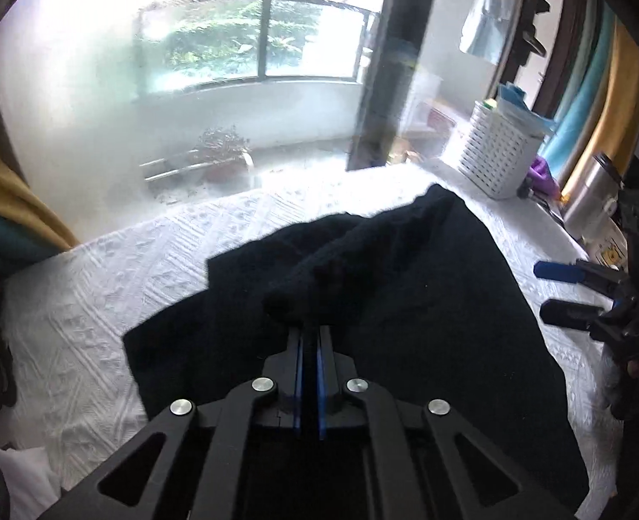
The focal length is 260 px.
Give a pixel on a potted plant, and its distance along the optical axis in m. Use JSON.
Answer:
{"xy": [222, 151], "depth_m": 0.294}

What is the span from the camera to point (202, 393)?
0.109m

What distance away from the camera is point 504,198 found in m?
0.331

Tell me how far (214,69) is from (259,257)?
23.6 centimetres

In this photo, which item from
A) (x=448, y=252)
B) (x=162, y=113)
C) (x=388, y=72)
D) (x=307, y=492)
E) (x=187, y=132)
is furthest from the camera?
(x=388, y=72)

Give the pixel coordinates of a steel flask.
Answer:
(588, 194)

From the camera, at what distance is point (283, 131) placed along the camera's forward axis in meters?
0.322

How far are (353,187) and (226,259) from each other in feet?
0.576

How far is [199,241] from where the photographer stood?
201mm

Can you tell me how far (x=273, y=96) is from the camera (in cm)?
28.2

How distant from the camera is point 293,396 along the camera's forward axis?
0.245ft

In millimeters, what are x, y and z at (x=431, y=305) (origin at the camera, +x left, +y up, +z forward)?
(-67, -26, 145)

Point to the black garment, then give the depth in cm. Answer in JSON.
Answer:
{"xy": [418, 305], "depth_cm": 14.4}

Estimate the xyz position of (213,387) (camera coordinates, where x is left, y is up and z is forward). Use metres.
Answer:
(0.052, -0.063, 0.111)

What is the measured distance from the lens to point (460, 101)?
402mm

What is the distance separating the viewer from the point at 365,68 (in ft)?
0.960

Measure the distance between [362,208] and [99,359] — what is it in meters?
0.261

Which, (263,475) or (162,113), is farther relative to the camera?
(162,113)

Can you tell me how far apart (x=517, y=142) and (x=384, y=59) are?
0.696 feet

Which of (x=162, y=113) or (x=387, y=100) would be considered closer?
(x=162, y=113)
